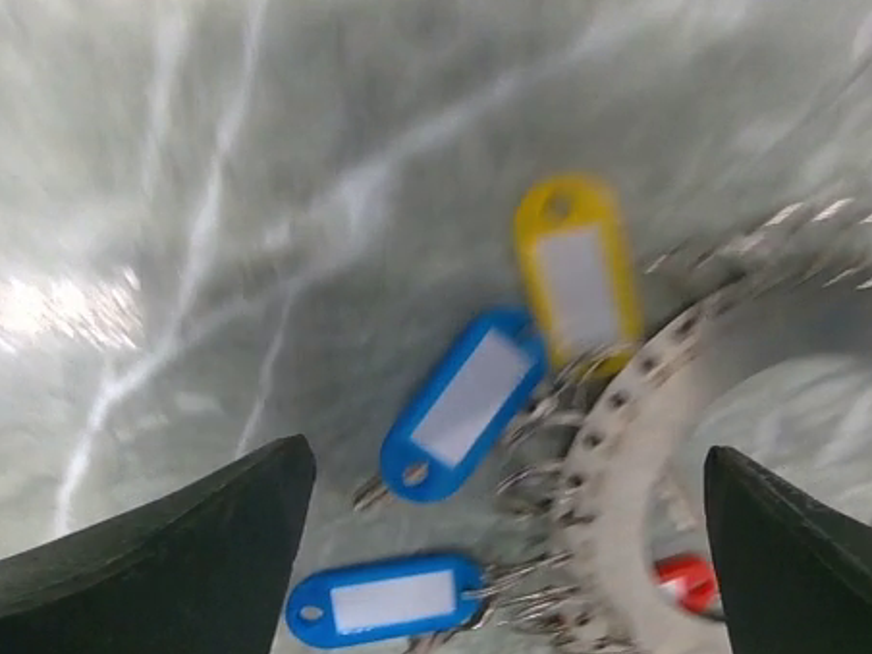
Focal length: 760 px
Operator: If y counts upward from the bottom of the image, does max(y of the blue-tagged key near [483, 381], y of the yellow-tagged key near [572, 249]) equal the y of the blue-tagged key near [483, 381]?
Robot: No
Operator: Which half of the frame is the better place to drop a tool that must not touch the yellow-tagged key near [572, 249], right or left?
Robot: Left
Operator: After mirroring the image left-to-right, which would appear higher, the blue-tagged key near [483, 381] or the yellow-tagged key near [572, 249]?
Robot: The yellow-tagged key
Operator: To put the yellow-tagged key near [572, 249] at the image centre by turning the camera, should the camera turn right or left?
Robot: Right
